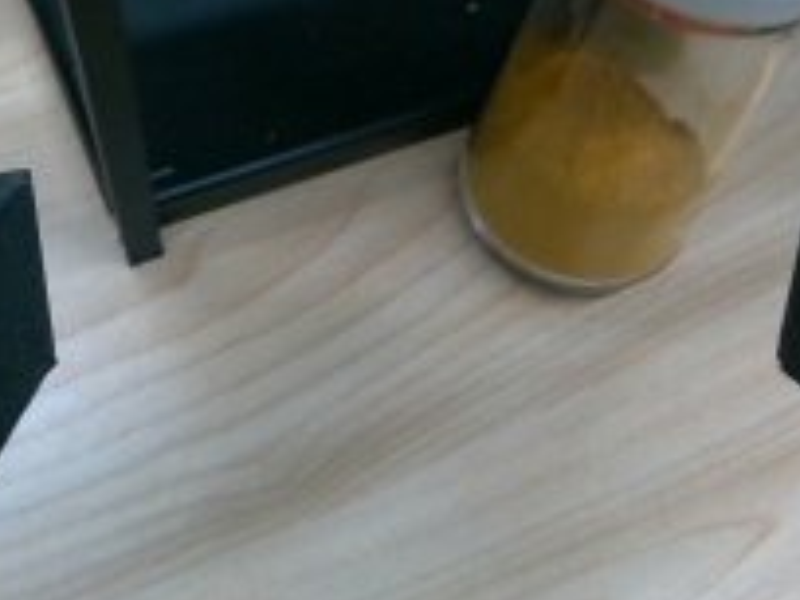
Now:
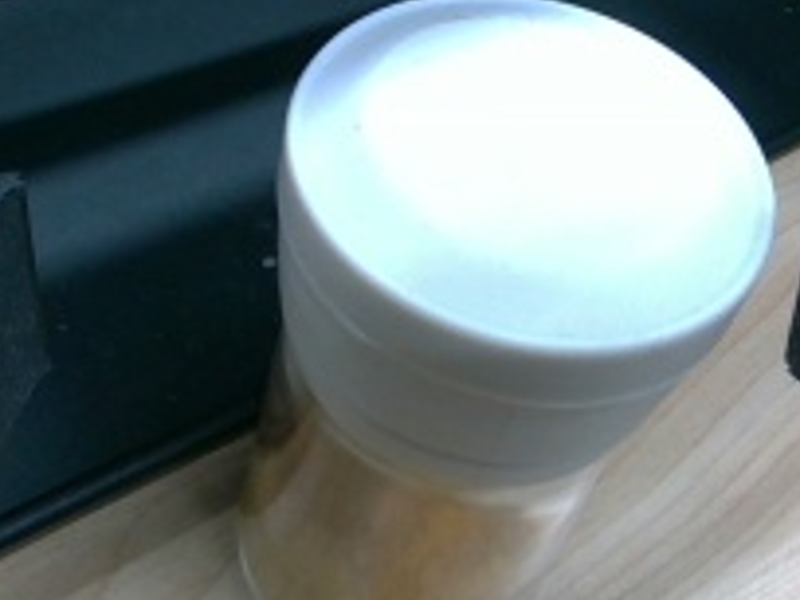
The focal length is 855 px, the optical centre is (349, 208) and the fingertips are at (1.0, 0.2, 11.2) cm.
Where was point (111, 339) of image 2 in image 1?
[352, 46]
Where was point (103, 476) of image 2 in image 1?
[354, 130]
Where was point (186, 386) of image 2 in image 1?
[415, 82]
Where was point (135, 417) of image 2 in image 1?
[377, 98]
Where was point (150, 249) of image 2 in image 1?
out of view
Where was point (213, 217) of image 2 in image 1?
out of view
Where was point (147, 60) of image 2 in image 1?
out of view
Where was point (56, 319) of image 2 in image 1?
[308, 29]
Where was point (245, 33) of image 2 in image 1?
out of view
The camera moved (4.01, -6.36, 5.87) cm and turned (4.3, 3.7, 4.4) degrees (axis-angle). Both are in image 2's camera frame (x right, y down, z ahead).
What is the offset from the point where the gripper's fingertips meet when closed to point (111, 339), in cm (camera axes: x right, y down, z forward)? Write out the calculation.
Match in image 1: (352, 46)
Lens distortion: small
With the camera's turn undone = (352, 46) rotated by (-4.3, -3.7, -4.4) degrees = (287, 114)
Shift in y = 114 − 339 = -225 px
Pixels from centre = 114 − 208 = -94 px
Depth = (focal length × move down − pixels from centre × move ahead) / shift = (855 × (-6.36) − (-94) × 5.87) / (-225) = (-5437.8 − (-551.78)) / (-225) = -4886.02 / (-225) = 21.7 cm
Right of the camera = (x − centre x) × depth / focal length = (111 − 349) × 21.7 / 855 = -6.0 cm
Down from the camera = (y − centre y) × depth / focal length = (339 − 208) × 21.7 / 855 = 3.3 cm
From the fingertips = (right, down, depth) − fingertips = (-6.0, 3.3, 21.7) − (1.0, 0.2, 11.2) = (-7.0, 3.1, 10.5) cm
Between the fingers? no
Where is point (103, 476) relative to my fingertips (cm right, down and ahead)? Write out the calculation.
Match in image 1: (354, 130)
Lens distortion: small
With the camera's turn undone = (354, 130) rotated by (-4.3, -3.7, -4.4) degrees = (295, 196)
Shift in y = 196 − 476 = -280 px
Pixels from centre = 196 − 208 = -12 px
Depth = (focal length × move down − pixels from centre × move ahead) / shift = (855 × (-6.36) − (-12) × 5.87) / (-280) = (-5437.8 − (-70.44)) / (-280) = -5367.36 / (-280) = 19.2 cm
Right of the camera = (x − centre x) × depth / focal length = (103 − 349) × 19.2 / 855 = -5.5 cm
Down from the camera = (y − centre y) × depth / focal length = (476 − 208) × 19.2 / 855 = 6.0 cm
From the fingertips = (right, down, depth) − fingertips = (-5.5, 6.0, 19.2) − (1.0, 0.2, 11.2) = (-6.5, 5.8, 8.0) cm
Between the fingers? no
